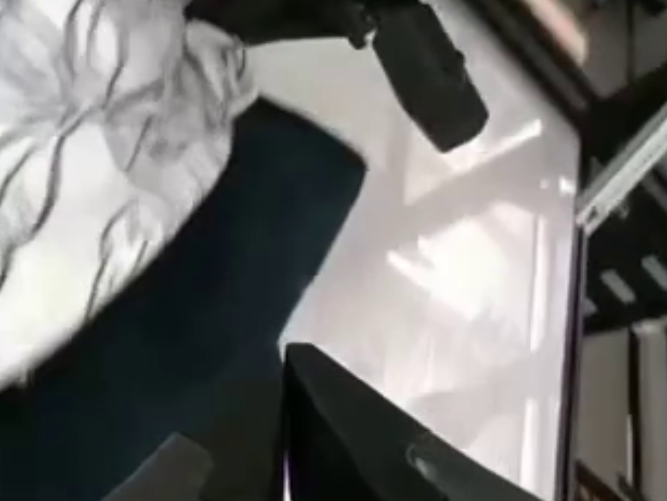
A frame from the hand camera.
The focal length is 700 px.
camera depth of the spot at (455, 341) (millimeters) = 438
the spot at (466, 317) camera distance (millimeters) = 456
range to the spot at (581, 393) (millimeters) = 512
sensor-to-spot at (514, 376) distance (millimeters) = 465
